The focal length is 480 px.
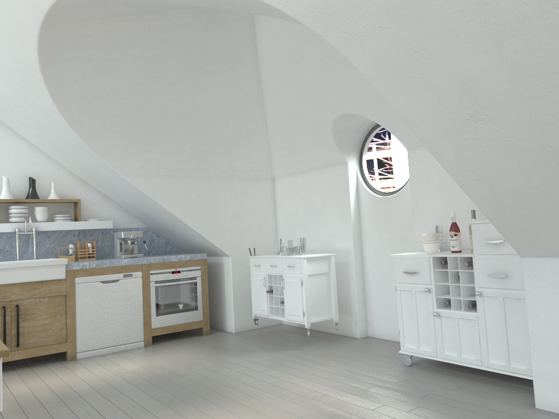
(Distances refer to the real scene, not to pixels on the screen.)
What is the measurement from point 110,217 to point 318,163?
8.99ft

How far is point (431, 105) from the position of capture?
2.28m

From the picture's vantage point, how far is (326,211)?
555 cm

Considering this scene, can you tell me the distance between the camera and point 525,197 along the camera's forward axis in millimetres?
2520

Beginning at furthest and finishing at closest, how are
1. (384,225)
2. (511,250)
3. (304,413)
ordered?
(384,225) → (511,250) → (304,413)

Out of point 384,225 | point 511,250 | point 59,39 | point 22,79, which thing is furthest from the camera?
point 384,225

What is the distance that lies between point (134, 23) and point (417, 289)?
305cm

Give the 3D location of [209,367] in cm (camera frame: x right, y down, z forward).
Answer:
(-62, 153, 428)

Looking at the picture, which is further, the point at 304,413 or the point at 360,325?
the point at 360,325

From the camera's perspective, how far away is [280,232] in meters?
6.25

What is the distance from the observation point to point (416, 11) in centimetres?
190

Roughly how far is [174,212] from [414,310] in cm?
287

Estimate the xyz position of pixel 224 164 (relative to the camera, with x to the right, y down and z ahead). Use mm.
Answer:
(-660, -363, 5763)

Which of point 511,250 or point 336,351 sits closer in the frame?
point 511,250

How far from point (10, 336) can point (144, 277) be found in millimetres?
1381

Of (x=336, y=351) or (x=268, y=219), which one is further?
(x=268, y=219)

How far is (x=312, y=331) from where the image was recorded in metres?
5.61

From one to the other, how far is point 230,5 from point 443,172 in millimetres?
2359

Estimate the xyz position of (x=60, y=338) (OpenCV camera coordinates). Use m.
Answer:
(-2.17, 1.43, 4.81)

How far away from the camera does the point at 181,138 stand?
5.24m

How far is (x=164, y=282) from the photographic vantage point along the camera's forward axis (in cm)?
550

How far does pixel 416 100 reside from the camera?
2300 millimetres

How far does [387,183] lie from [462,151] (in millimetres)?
39875
